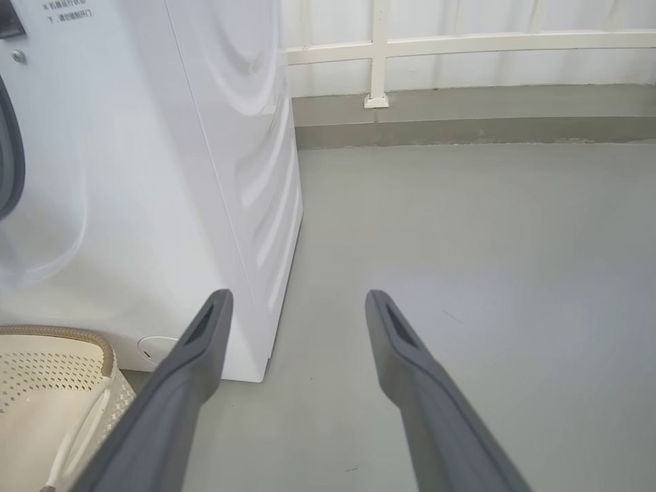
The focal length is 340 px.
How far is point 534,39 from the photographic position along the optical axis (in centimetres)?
88.5

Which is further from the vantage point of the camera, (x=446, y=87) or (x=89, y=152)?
(x=446, y=87)

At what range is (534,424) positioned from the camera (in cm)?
39.9

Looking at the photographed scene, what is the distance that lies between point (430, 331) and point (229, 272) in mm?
320

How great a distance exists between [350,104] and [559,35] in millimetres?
539

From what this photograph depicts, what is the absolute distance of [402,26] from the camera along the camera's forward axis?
35.23 inches

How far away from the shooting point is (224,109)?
0.29m

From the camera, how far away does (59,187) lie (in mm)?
255

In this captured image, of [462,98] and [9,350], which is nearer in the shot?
[9,350]

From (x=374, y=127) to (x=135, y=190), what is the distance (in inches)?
30.88

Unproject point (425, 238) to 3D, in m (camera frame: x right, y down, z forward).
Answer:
(0.184, -0.014, 0.659)

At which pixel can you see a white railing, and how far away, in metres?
(377,48), 0.869 metres

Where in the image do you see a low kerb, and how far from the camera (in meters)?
[500,124], 0.900 meters

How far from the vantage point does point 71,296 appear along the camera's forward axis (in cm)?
33.4

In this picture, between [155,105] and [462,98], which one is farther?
[462,98]

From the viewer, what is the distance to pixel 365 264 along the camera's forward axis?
24.20 inches

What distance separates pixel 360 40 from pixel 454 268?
2.220 feet

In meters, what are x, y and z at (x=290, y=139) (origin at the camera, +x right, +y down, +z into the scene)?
(-0.065, -0.187, 0.583)

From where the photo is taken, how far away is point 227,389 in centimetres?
44.3
